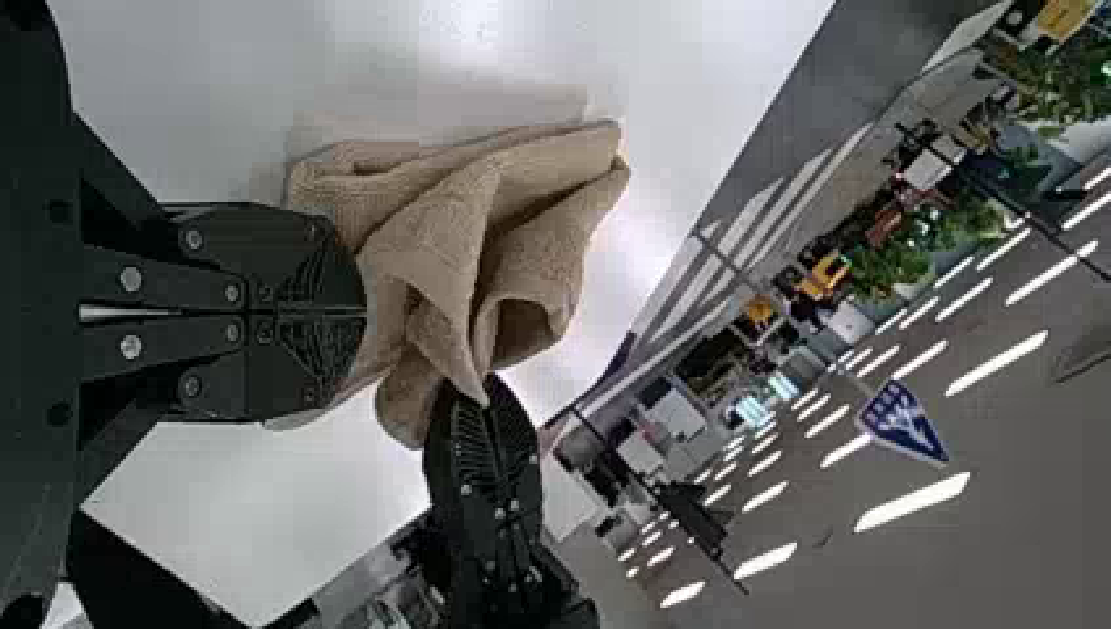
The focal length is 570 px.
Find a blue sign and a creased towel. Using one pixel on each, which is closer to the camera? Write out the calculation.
Blue sign: at (892, 420), depth ≈ 302.1 cm
Creased towel: at (465, 218), depth ≈ 24.9 cm
Depths: 24.9 < 302.1
Closer to the camera: creased towel
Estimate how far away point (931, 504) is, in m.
4.551
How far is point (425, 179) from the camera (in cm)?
26.2
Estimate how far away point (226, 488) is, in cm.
36.6
